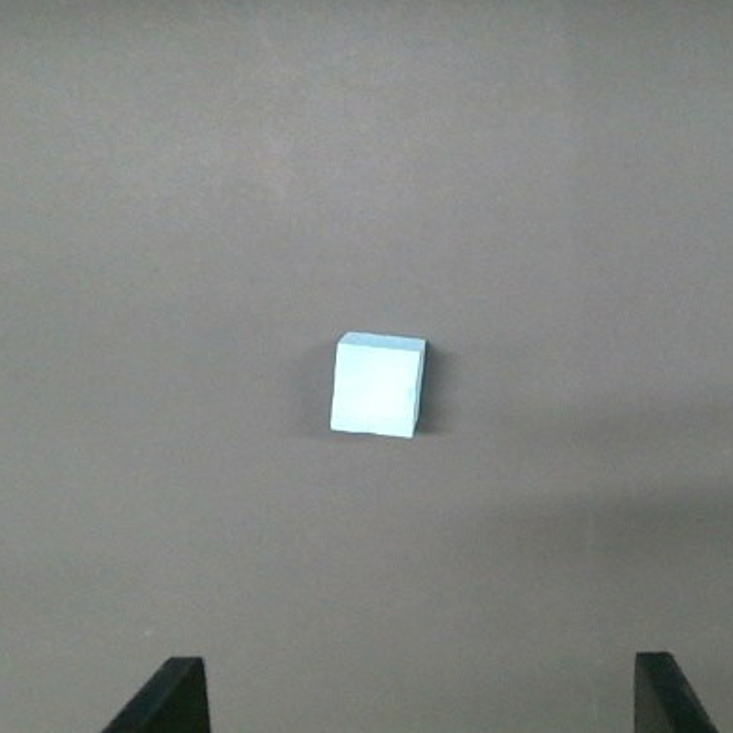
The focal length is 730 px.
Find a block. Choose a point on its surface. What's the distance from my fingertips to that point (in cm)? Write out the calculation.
Where the fingertips would meet: pixel (424, 702), depth ≈ 16.4 cm
Block: pixel (378, 369), depth ≈ 50.9 cm
Forward = object depth − fingertip depth = 50.9 − 16.4 = 34.5 cm
Right of the fingertips ≈ -5.3 cm
Down from the fingertips ≈ -10.1 cm
Total distance = √(forward² + right² + down²) = √(34.5² + (-5.3)² + (-10.1)²) = 36.3 cm
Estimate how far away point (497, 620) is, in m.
0.61
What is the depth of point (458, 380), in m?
0.57
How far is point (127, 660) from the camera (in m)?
0.63
